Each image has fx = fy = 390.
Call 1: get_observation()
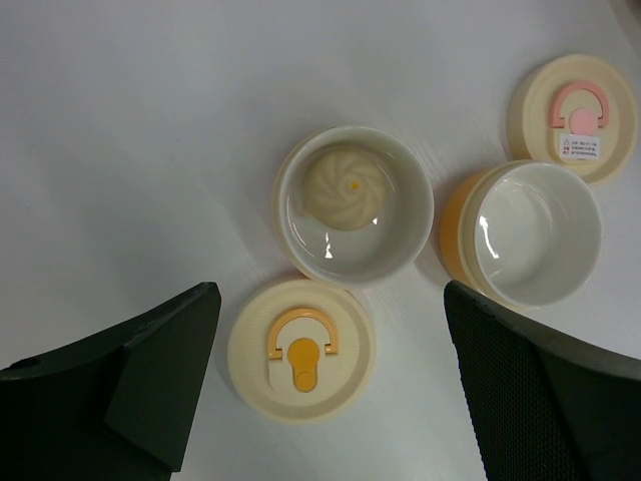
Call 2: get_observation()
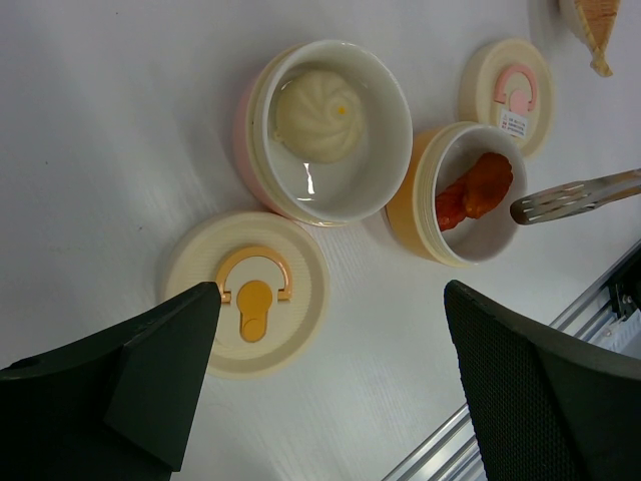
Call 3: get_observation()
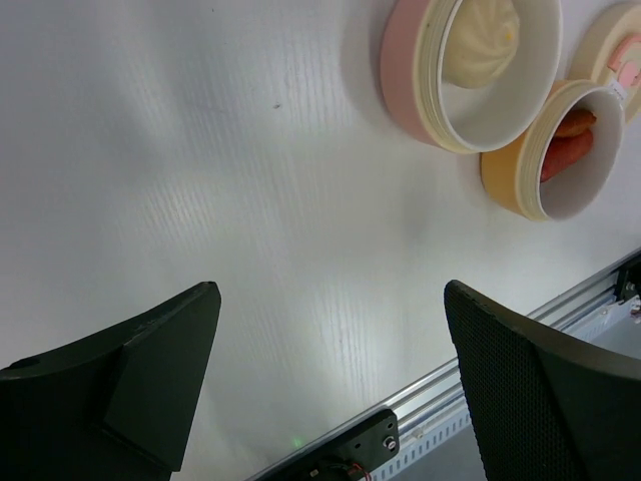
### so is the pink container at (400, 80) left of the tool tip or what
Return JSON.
{"value": false}

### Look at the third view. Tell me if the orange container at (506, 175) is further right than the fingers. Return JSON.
{"value": true}

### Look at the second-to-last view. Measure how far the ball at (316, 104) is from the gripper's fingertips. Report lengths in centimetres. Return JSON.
{"value_cm": 13}

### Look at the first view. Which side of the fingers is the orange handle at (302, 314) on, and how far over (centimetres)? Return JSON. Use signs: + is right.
{"right_cm": -2}

